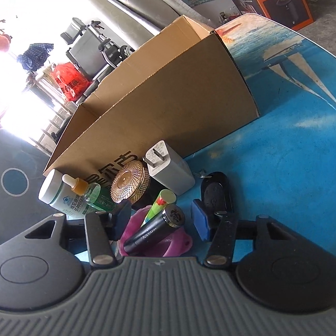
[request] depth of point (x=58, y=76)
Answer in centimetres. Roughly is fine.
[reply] 121 centimetres
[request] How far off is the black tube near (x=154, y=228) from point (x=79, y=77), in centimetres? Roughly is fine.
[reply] 154 centimetres
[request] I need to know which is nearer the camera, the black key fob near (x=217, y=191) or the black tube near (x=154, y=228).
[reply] The black tube
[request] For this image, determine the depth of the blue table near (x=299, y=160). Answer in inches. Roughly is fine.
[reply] 6 inches
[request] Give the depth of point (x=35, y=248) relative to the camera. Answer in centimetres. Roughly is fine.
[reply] 5 centimetres
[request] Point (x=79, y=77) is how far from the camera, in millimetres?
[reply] 1301 millimetres
